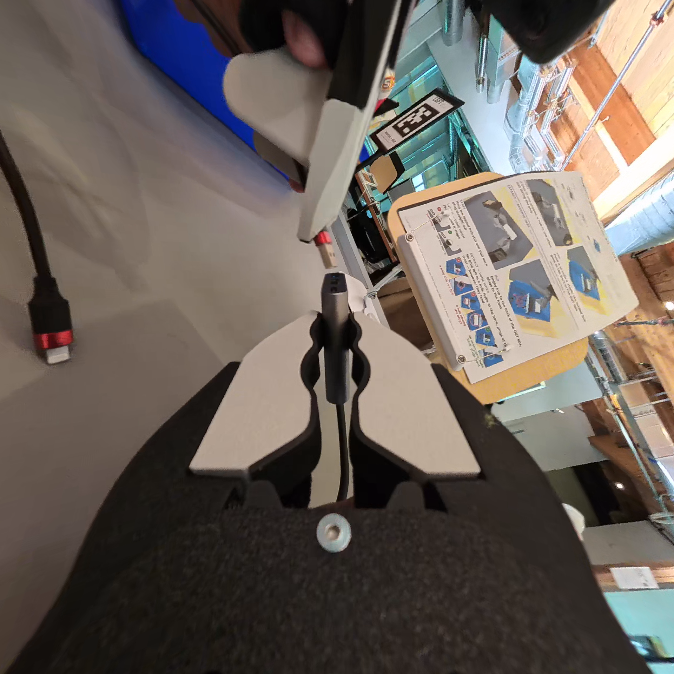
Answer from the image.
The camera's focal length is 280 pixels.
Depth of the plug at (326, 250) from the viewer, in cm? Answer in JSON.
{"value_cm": 14.5}

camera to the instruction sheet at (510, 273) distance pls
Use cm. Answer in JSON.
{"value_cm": 44.1}

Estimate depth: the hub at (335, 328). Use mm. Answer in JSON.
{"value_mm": 119}

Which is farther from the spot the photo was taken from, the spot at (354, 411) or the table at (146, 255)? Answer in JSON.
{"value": "table at (146, 255)"}

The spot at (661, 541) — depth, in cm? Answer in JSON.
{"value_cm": 470.8}

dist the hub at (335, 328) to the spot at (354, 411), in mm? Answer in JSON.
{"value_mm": 48}

